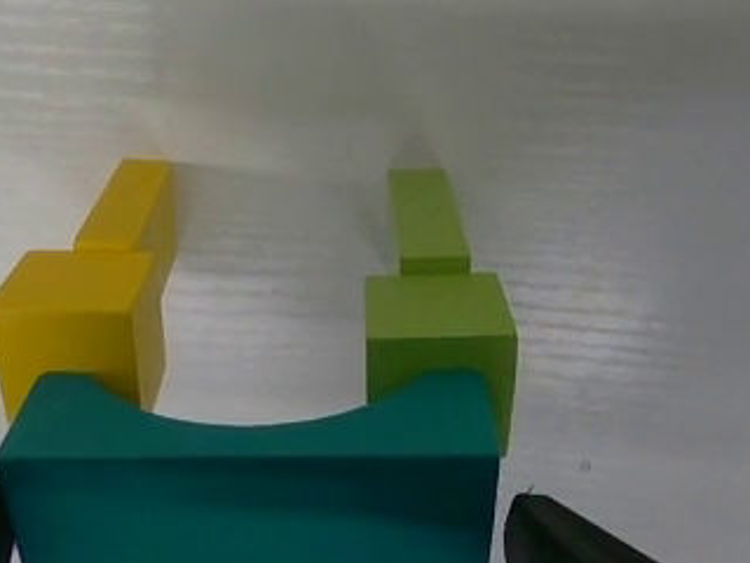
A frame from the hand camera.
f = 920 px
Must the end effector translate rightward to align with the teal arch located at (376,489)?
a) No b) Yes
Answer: b)
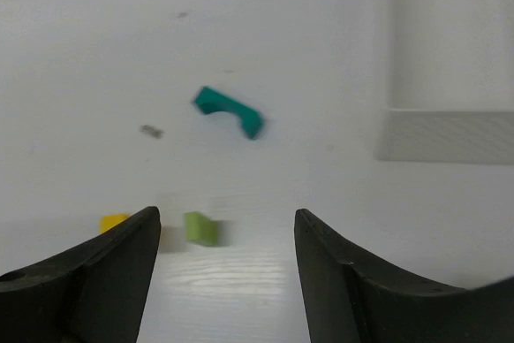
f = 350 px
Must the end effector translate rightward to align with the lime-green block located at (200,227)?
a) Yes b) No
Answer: b)
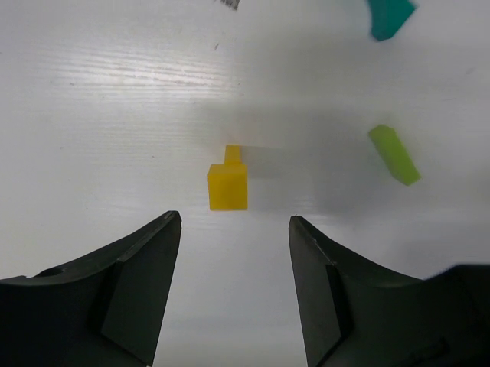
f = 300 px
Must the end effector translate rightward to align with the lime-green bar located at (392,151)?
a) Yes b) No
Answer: a)
